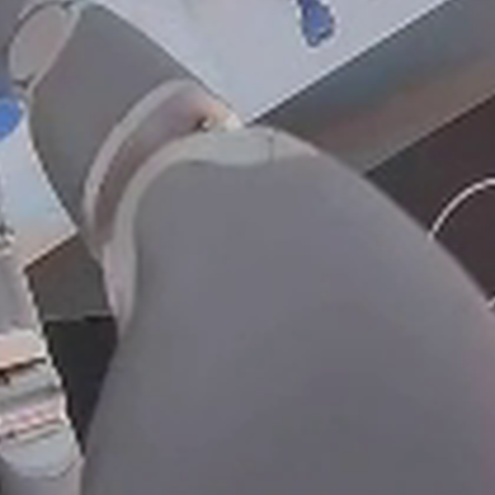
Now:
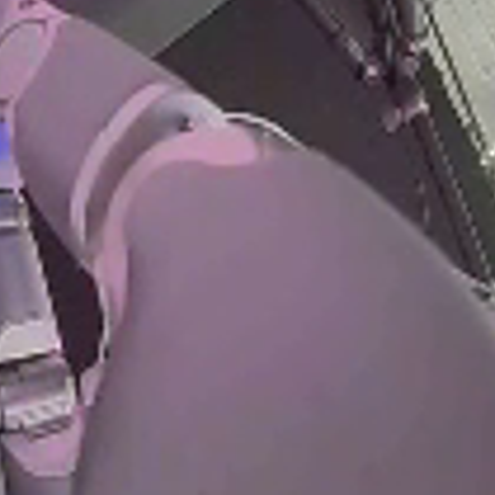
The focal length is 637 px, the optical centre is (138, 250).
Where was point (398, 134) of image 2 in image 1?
out of view
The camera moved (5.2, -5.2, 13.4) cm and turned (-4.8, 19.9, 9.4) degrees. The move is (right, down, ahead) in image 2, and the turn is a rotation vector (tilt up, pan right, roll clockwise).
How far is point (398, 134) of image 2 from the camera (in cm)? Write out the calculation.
Match in image 1: out of view, so can't triangulate
Depth ≈ 67.5 cm
